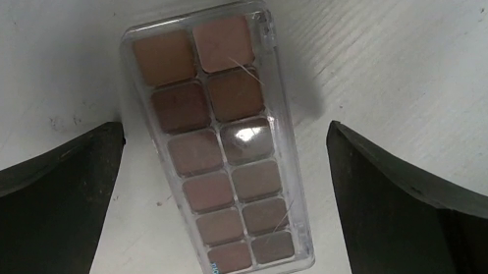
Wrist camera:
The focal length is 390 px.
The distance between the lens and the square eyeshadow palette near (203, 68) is 13.7 cm.
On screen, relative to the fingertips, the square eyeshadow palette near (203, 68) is higher.
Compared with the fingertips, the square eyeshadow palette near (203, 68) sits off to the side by 0.7 cm to the left.
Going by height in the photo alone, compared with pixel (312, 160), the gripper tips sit higher.
